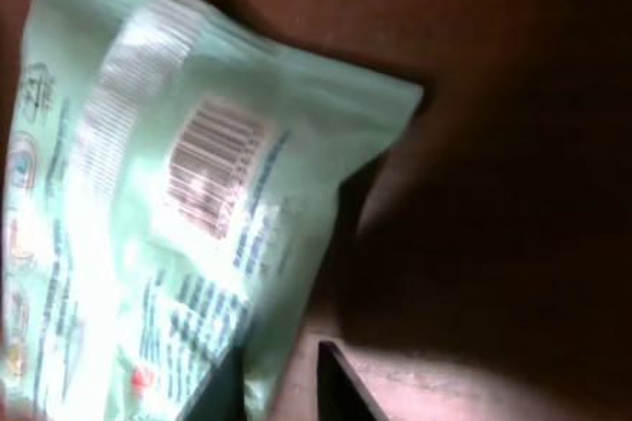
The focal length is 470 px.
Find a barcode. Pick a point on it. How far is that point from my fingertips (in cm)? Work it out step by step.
Where the fingertips would meet: pixel (270, 386), depth ≈ 9.5 cm
Barcode: pixel (216, 147), depth ≈ 8.1 cm
Ahead = object depth - fingertip depth = 8.1 - 9.5 = -1.4 cm
Right of the fingertips ≈ -0.9 cm
Down from the fingertips ≈ -4.7 cm
Straight-line distance = sqrt(ahead^2 + right^2 + down^2) = sqrt((-1.4)^2 + (-0.9)^2 + (-4.7)^2) = 5.0 cm
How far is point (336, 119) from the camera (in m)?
0.081
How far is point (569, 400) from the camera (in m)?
0.083
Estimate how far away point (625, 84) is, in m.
0.068
